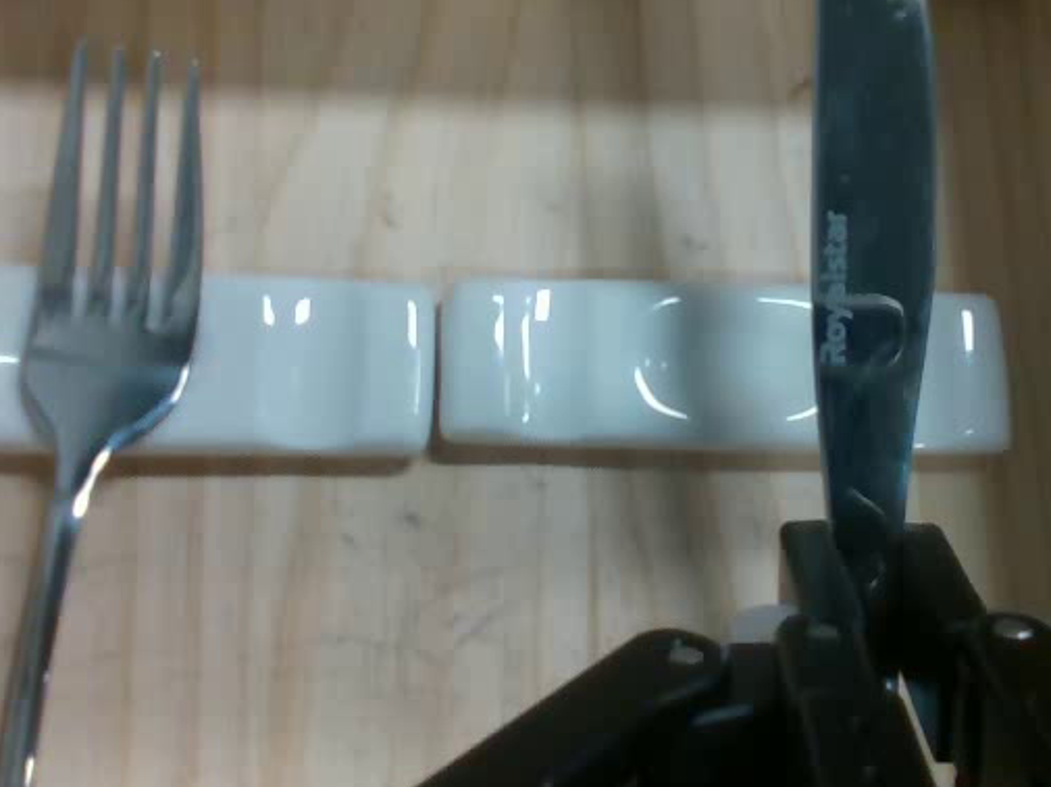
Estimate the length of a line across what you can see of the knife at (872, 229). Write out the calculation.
Real span ≈ 1.7 cm
Endpoints: (812, 229), (935, 229)
Span in pixels = 935 - 812 = 123 px
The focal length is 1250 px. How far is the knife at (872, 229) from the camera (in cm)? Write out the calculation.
Depth = focal length × real span / span in pixels = 1250 × 1.7 / 123 = 17.3 cm
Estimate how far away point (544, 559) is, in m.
0.24
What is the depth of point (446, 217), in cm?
25.8
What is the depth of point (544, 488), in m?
0.25
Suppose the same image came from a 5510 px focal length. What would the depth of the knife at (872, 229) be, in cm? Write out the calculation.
Depth = focal length × real span / span in pixels = 5510 × 1.7 / 123 = 76.2 cm
